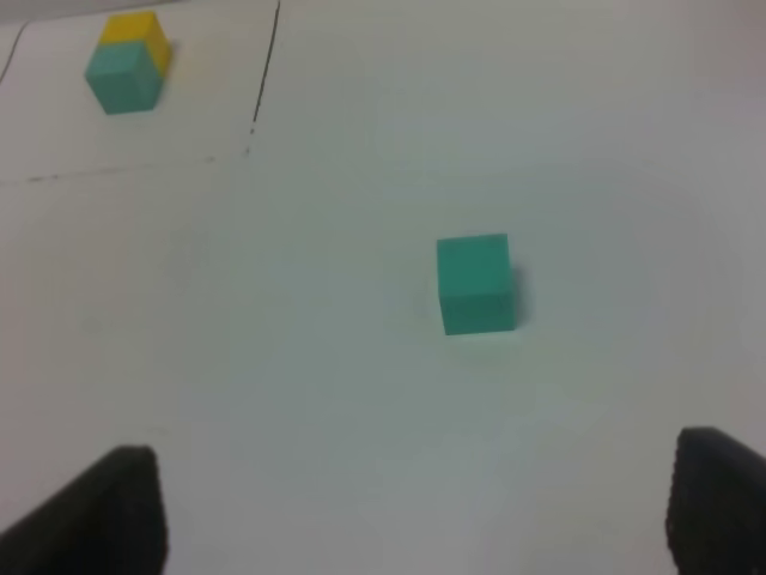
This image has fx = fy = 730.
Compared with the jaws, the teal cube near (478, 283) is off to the right.
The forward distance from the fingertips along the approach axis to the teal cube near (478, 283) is 26.1 cm.
